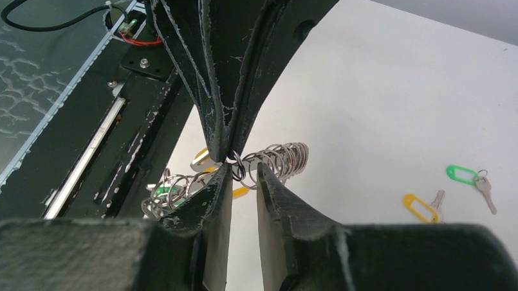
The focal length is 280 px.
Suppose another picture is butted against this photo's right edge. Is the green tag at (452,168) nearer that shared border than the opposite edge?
yes
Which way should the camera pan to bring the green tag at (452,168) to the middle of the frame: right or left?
right
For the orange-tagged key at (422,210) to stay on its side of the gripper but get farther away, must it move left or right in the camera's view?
right
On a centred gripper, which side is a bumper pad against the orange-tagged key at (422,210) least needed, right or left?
left
